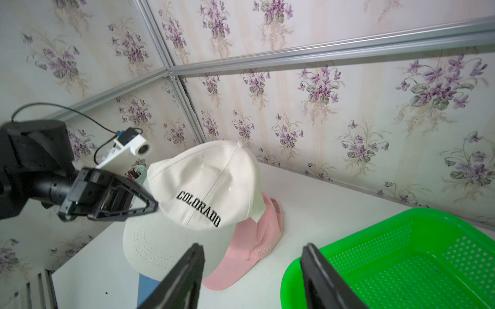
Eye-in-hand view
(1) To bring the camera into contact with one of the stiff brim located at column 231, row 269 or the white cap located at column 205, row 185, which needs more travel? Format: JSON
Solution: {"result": "the stiff brim"}
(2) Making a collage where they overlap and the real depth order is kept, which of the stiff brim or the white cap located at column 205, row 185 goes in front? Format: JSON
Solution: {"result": "the white cap"}
